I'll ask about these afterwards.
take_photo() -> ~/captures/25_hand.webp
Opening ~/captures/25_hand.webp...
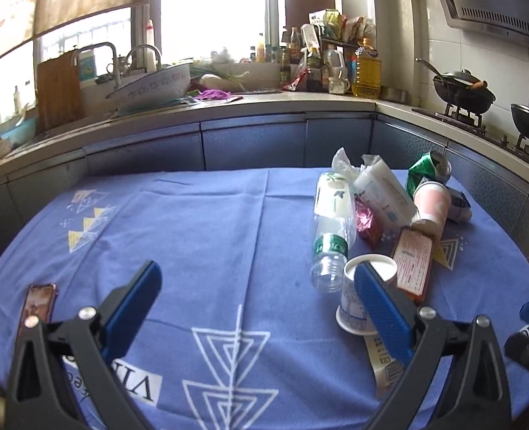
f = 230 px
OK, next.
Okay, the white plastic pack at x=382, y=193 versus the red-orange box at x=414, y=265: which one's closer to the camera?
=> The red-orange box.
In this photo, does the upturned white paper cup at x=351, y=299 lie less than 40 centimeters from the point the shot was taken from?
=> Yes.
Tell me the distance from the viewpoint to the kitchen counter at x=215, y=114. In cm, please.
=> 66 centimeters.
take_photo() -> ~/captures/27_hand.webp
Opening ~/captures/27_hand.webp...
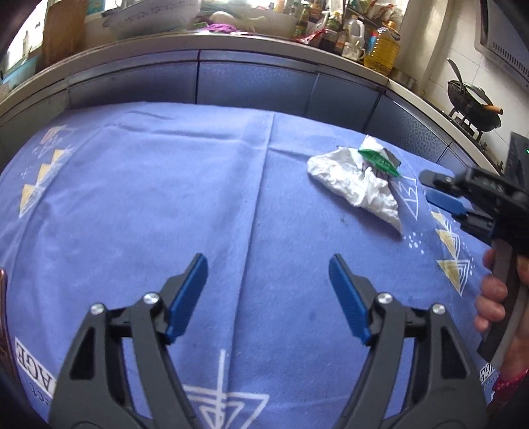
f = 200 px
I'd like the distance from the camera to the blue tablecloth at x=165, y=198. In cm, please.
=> 18 centimeters.
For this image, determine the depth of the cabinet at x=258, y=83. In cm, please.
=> 52 centimeters.
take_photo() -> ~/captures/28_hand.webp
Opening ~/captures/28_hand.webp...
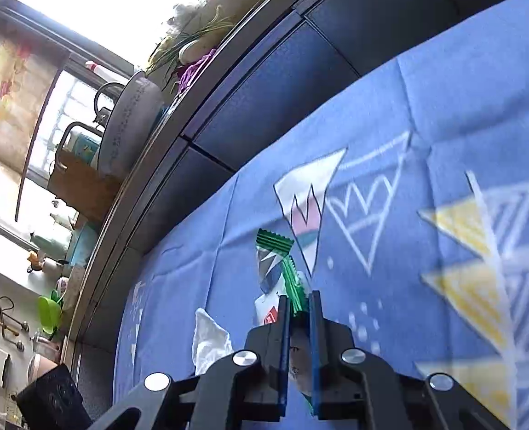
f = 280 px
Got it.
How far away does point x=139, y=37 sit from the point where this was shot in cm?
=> 98 centimeters.
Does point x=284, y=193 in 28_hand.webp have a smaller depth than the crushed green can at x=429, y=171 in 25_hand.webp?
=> Yes.
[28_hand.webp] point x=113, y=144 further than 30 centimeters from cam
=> Yes.
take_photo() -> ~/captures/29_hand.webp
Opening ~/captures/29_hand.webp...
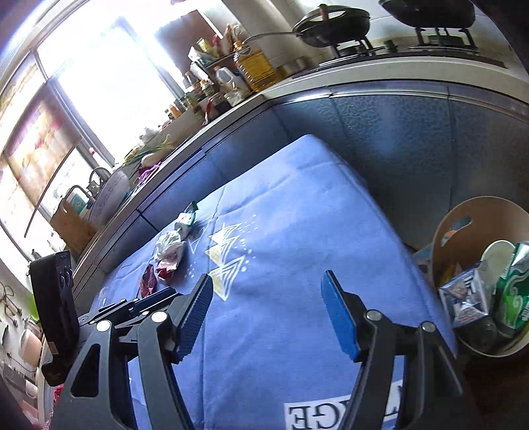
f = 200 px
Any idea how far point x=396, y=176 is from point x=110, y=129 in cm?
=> 169 centimeters.
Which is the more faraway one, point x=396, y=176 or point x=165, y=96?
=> Point x=165, y=96.
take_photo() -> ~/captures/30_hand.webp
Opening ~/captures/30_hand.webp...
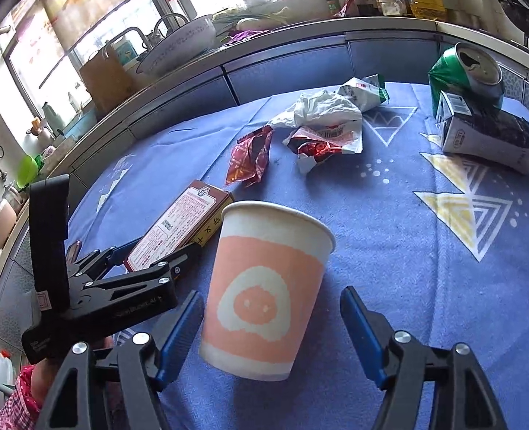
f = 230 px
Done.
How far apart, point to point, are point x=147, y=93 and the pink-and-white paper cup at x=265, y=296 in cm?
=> 75 centimeters.
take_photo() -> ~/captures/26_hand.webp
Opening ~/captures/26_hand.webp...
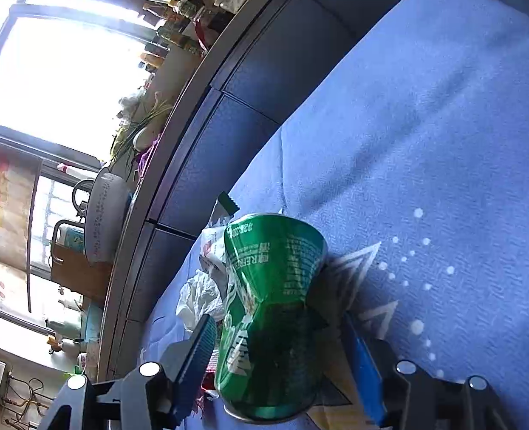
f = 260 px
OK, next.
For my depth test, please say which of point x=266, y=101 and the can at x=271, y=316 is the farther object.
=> Point x=266, y=101.
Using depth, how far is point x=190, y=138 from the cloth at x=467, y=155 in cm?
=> 61 centimeters.
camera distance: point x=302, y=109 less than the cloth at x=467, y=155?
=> No.
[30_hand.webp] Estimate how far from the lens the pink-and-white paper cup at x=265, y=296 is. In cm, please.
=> 10 centimeters.
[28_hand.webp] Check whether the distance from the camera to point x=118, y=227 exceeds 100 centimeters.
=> No.
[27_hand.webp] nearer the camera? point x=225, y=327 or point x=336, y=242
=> Point x=225, y=327.
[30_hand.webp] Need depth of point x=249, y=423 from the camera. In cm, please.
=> 10 centimeters.
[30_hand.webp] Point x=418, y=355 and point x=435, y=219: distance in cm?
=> 12 centimeters.
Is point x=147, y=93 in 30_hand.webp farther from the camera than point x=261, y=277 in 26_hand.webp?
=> Yes.
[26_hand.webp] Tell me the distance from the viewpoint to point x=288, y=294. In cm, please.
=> 11 centimeters.
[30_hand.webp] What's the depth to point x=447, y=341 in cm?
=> 9 centimeters.
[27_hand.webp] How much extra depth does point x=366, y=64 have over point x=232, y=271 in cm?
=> 64 centimeters.
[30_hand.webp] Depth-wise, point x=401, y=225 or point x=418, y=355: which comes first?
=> Point x=418, y=355.
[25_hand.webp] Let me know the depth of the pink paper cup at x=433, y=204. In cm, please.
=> 28 centimeters.
